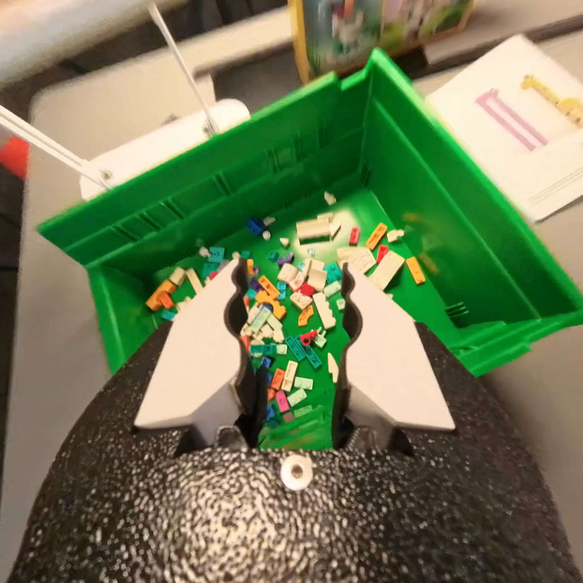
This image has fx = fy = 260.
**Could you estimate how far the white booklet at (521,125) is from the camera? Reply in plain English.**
That's 9.9 inches.

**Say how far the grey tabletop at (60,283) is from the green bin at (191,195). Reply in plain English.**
Best guess: 8.3 inches.

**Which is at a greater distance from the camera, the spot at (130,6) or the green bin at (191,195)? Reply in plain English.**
Farther: the green bin at (191,195)

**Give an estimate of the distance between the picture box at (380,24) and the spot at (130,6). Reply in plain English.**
10.0 inches or so.

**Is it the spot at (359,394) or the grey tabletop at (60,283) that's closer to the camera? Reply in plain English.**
That would be the spot at (359,394).

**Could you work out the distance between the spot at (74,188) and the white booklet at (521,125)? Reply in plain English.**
Around 19.9 inches.

